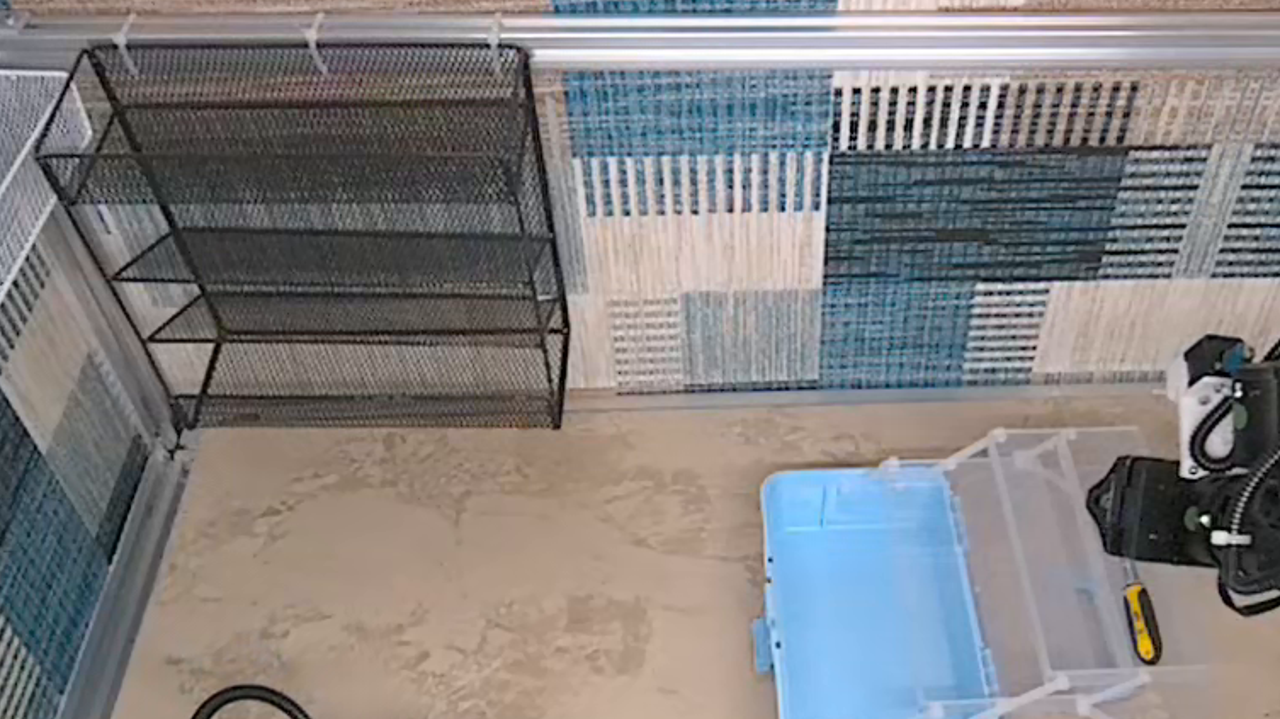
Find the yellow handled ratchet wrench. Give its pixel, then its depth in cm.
(1143, 614), 92.2 cm
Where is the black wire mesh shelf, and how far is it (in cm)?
(301, 237), 112.4 cm
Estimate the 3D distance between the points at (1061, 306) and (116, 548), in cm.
90.6
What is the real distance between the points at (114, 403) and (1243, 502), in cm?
99.3
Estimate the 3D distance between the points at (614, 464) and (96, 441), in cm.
46.6
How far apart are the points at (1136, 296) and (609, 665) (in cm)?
59.8
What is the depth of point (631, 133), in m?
1.057
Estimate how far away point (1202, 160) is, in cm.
108.8
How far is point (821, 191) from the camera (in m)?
1.108
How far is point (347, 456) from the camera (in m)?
1.201
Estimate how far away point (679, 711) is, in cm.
102.5
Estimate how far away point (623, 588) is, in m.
1.100
